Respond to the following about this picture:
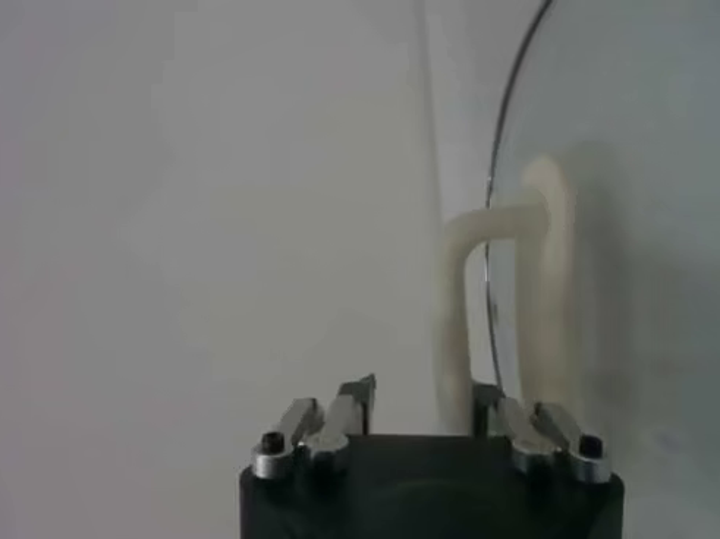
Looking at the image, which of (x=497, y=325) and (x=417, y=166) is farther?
(x=417, y=166)

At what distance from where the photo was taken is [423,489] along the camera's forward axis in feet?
0.442

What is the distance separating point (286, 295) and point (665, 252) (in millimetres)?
393

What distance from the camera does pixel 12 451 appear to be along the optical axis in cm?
53.8

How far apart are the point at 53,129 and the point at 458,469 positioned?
50.2 cm

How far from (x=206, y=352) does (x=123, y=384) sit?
0.307 ft

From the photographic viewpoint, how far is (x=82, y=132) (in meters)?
0.480

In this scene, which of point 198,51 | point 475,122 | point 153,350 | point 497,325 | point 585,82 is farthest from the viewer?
point 153,350

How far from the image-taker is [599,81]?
18.1 centimetres

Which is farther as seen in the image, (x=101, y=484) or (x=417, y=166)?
(x=101, y=484)

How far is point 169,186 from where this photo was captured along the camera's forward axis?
48.8 cm

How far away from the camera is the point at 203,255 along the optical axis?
0.499 metres

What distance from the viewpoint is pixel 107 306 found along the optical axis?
20.05 inches

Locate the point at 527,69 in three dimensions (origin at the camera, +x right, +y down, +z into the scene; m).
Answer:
(0.085, -0.102, 0.239)

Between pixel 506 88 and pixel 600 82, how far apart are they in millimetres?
86

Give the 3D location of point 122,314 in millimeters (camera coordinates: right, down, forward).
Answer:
(-241, 46, 511)

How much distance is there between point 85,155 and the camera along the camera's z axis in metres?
0.484

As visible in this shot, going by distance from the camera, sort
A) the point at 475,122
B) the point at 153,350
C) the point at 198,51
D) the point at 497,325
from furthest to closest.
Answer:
1. the point at 153,350
2. the point at 198,51
3. the point at 475,122
4. the point at 497,325

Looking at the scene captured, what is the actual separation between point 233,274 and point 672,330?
417 millimetres

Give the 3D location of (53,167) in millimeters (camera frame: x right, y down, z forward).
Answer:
(-293, -98, 486)

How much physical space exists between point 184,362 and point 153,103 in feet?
0.851

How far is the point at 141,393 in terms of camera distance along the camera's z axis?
525mm

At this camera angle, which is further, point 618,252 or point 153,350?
point 153,350
